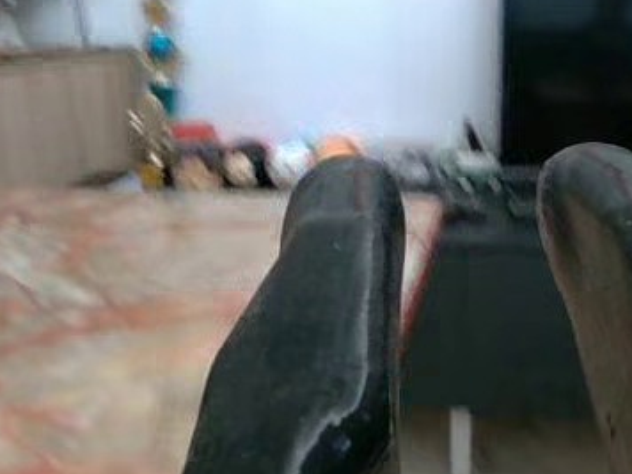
3D dist the spot at 110,276 to the spot at 579,167 = 61 centimetres
the spot at 180,396–the spot at 254,306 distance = 39 centimetres
the spot at 45,323 depth estimate = 57 centimetres
measured depth of the spot at 288,268 = 7 centimetres
lens-to-spot at 110,276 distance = 66 centimetres
the spot at 180,396 or the spot at 579,167 nearer camera = the spot at 579,167
estimated depth of the spot at 254,306 = 7 centimetres
viewer distance to the spot at 615,228 = 7 centimetres
